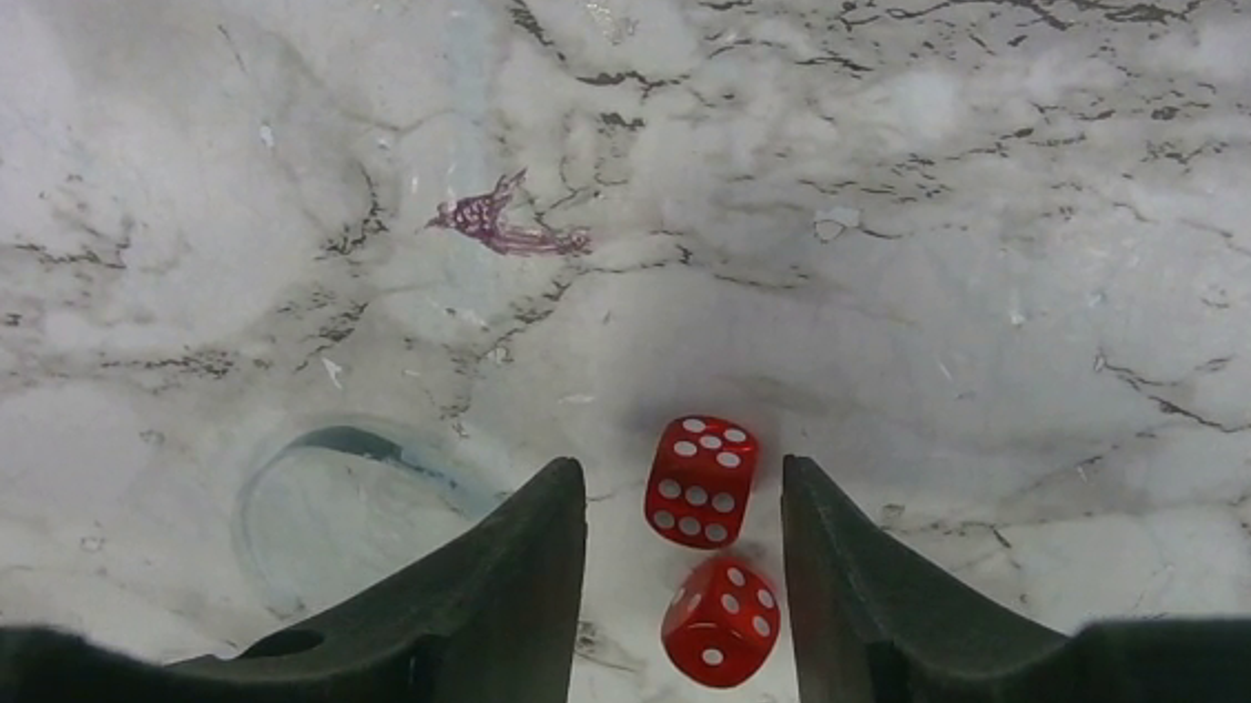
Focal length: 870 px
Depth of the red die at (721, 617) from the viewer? 16.3 cm.
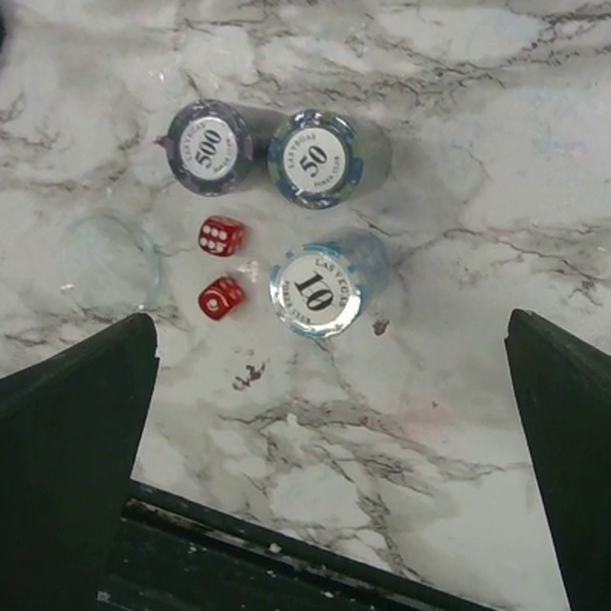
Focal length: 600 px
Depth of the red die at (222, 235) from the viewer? 30.7 cm.
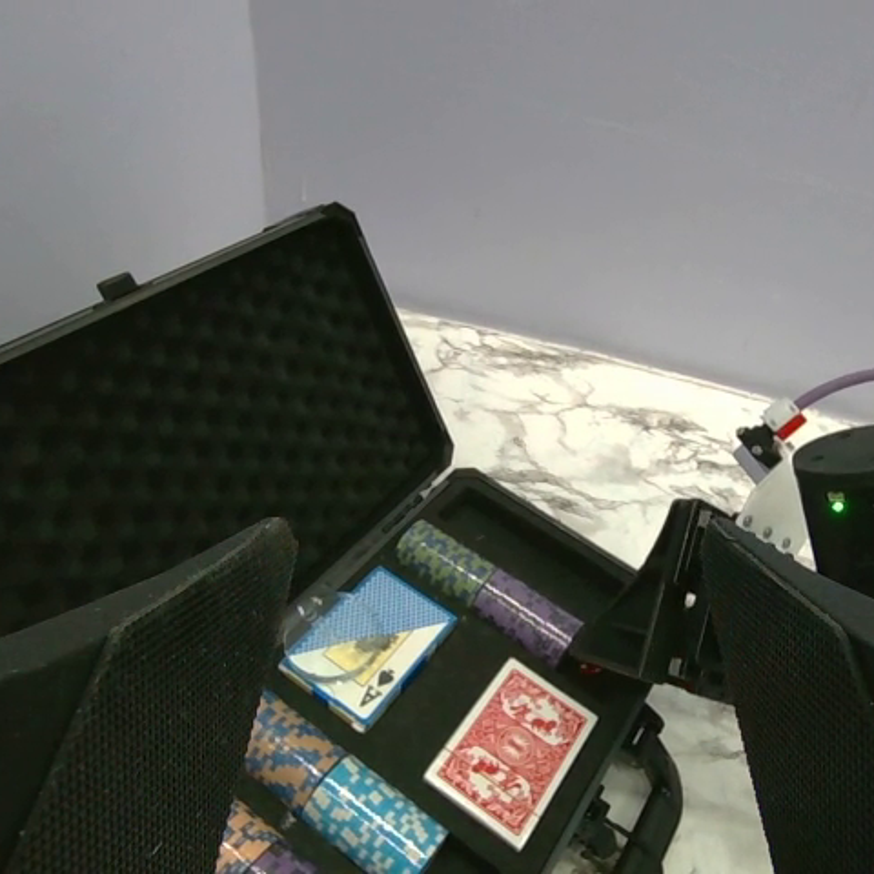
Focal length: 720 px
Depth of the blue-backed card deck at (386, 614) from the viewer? 45.1 cm.
